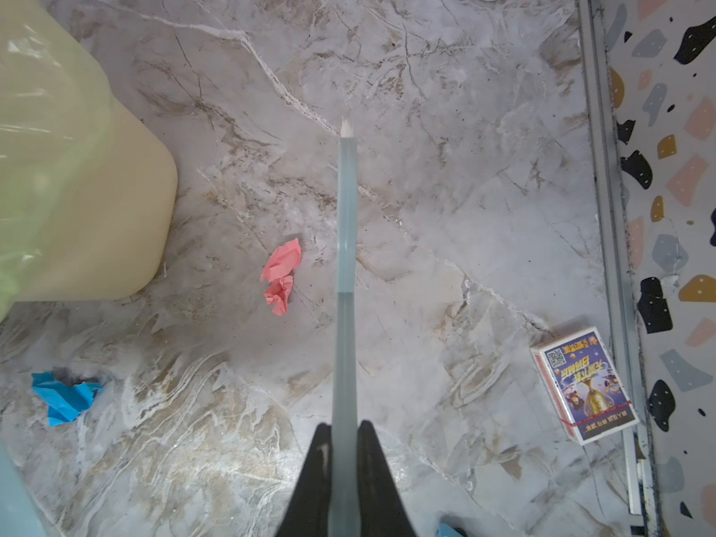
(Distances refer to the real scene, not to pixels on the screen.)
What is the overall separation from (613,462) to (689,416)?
0.091 metres

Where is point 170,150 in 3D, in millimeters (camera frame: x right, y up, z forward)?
(-230, 136, 357)

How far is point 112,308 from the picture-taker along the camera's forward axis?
1.099ft

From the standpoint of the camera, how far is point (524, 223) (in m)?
0.338

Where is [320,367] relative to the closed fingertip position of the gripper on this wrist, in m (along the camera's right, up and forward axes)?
(-0.035, -0.050, 0.229)

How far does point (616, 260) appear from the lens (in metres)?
0.338

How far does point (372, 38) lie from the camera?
371 mm

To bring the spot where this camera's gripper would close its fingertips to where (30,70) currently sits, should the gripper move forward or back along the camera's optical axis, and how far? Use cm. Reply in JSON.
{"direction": "forward", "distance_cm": 4.8}

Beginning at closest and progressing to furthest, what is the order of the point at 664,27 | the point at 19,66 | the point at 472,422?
the point at 19,66 → the point at 472,422 → the point at 664,27

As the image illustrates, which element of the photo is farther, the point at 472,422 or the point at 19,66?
the point at 472,422

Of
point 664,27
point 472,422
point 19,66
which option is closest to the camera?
point 19,66

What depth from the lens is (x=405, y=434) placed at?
31.4 centimetres

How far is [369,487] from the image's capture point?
6.8 centimetres

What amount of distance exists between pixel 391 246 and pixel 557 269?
0.176 m

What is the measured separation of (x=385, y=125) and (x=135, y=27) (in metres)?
0.353

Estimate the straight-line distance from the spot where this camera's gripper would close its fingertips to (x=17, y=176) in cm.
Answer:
20.4

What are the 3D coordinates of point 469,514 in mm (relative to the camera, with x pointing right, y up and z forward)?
(109, -226, 303)

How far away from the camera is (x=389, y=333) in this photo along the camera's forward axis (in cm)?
32.6

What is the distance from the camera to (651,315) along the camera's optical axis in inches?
13.88

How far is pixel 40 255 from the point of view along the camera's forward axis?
15.6 cm

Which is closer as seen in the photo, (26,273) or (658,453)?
(26,273)

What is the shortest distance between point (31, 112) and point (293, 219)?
219mm

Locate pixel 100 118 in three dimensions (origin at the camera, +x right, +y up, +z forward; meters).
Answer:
(-0.152, 0.083, 0.170)

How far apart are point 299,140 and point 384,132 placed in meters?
0.102

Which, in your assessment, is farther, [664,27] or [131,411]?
[664,27]

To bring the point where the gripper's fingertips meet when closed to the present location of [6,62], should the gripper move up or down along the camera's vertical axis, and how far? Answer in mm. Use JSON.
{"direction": "up", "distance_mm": 143}

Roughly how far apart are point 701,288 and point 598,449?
0.581 ft
